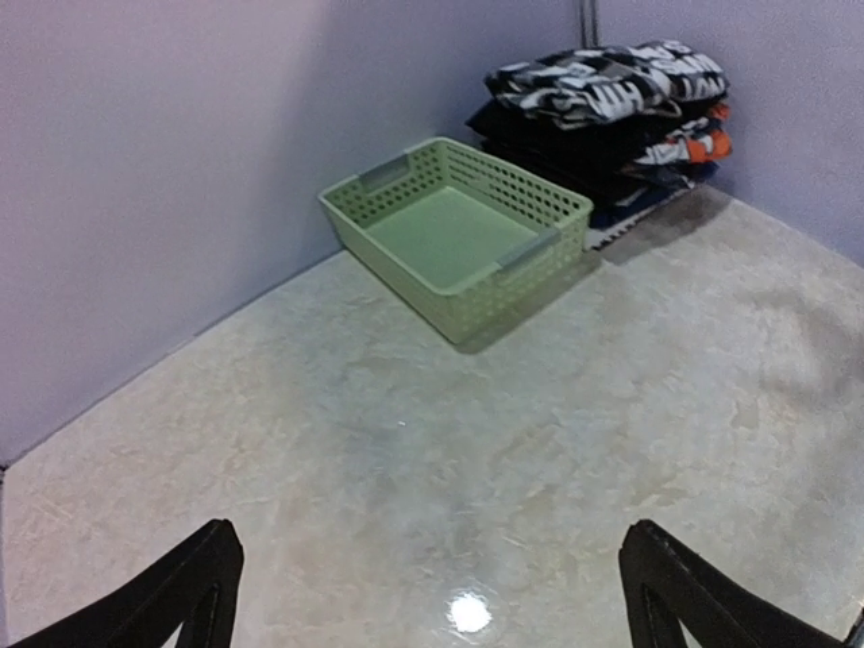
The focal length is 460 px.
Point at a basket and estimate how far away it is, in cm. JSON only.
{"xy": [456, 228], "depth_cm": 60.9}
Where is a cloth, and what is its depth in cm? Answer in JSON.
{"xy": [581, 88], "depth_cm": 40.5}
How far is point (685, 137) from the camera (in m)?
0.449
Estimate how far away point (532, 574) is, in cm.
29.5
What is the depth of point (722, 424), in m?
0.340
